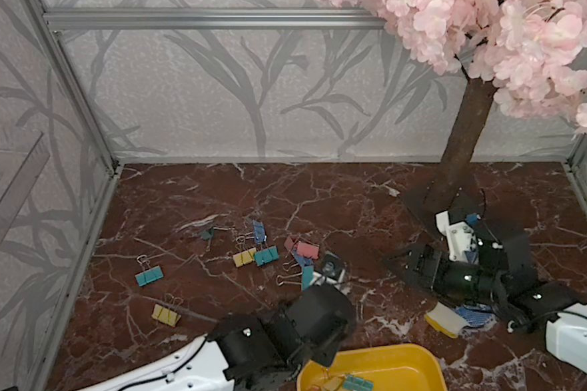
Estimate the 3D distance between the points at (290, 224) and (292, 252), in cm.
10.1
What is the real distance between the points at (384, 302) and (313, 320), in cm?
45.6
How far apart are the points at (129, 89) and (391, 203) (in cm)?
65.3
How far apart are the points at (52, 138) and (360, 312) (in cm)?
73.9
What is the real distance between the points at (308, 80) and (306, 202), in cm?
27.8
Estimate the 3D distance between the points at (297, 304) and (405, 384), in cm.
41.2
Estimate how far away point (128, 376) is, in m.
0.47
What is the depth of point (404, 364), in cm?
89.0
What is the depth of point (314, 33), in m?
1.02
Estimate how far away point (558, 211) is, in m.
1.14
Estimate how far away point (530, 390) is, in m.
0.88
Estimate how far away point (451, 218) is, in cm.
77.4
